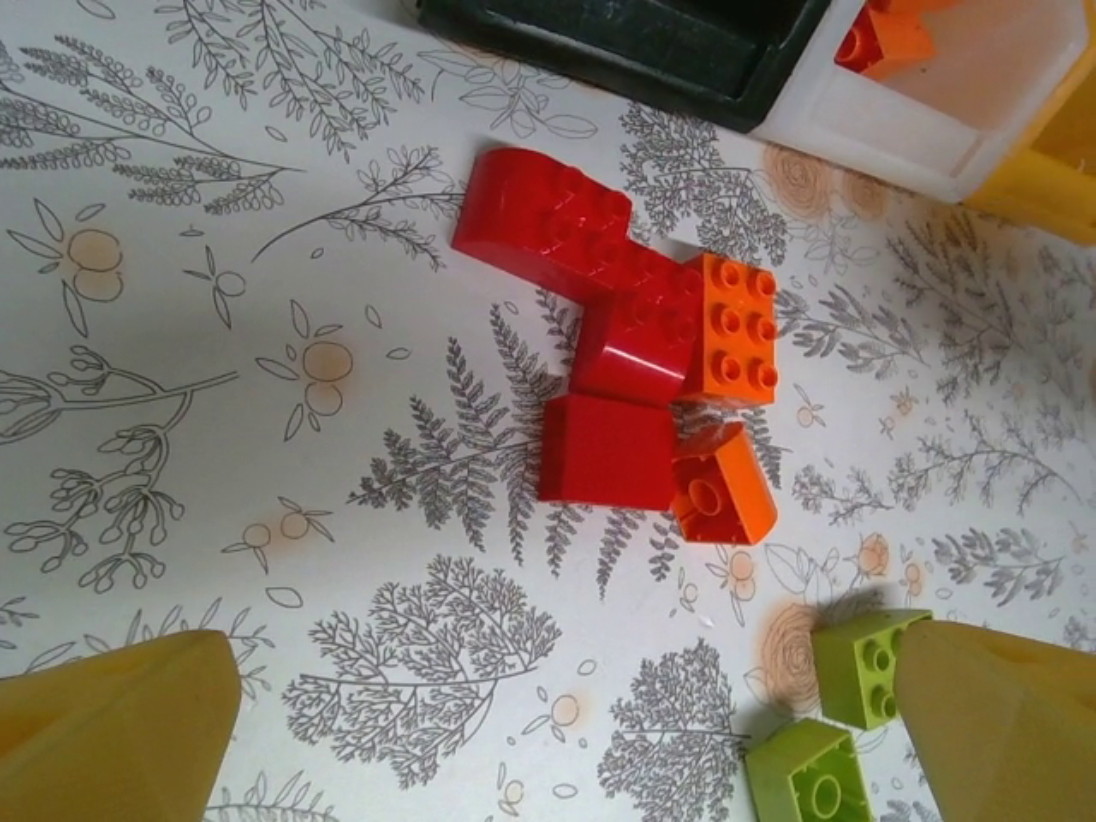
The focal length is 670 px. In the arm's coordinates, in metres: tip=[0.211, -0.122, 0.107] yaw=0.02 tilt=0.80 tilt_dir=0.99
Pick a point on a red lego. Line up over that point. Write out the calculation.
Red lego: pixel (607, 452)
Spot straight below the gripper: (382, 599)
Error right in the picture ≈ 0.061 m
Error up in the picture ≈ 0.040 m
Picture right, in the arm's axes = (cos(yaw), sin(yaw)) = (cos(0.02), sin(0.02)) = (1.000, 0.020)
Picture up, in the arm's axes = (-sin(yaw), cos(yaw)) = (-0.020, 1.000)
Move = error right * picture right + error up * picture up = 0.061 * (1.000, 0.020) + 0.040 * (-0.020, 1.000) = (0.060, 0.041) m
Goal = tip + move = (0.211, -0.122) + (0.060, 0.041) = (0.271, -0.081) m
Distance to move = sqrt(0.060^2 + 0.041^2) = 0.073 m
Lined up already (within 0.02 m)? 0.073 >= 0.02, so no
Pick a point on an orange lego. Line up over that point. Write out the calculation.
Orange lego: pixel (732, 372)
Spot straight below the gripper: (382, 599)
Error right in the picture ≈ 0.106 m
Error up in the picture ≈ 0.068 m
Picture right, in the arm's axes = (cos(yaw), sin(yaw)) = (cos(0.02), sin(0.02)) = (1.000, 0.020)
Picture up, in the arm's axes = (-sin(yaw), cos(yaw)) = (-0.020, 1.000)
Move = error right * picture right + error up * picture up = 0.106 * (1.000, 0.020) + 0.068 * (-0.020, 1.000) = (0.105, 0.070) m
Goal = tip + move = (0.211, -0.122) + (0.105, 0.070) = (0.316, -0.052) m
Distance to move = sqrt(0.105^2 + 0.070^2) = 0.126 m
Lined up already (within 0.02 m)? 0.126 >= 0.02, so no
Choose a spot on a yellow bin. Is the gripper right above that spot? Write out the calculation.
Yellow bin: pixel (1045, 184)
Spot straight below the gripper: (382, 599)
Error right in the picture ≈ 0.278 m
Error up in the picture ≈ 0.167 m
Picture right, in the arm's axes = (cos(yaw), sin(yaw)) = (cos(0.02), sin(0.02)) = (1.000, 0.020)
Picture up, in the arm's axes = (-sin(yaw), cos(yaw)) = (-0.020, 1.000)
Move = error right * picture right + error up * picture up = 0.278 * (1.000, 0.020) + 0.167 * (-0.020, 1.000) = (0.275, 0.173) m
Goal = tip + move = (0.211, -0.122) + (0.275, 0.173) = (0.486, 0.051) m
Distance to move = sqrt(0.275^2 + 0.173^2) = 0.325 m
Lined up (within 0.02 m)? 0.325 >= 0.02, so no
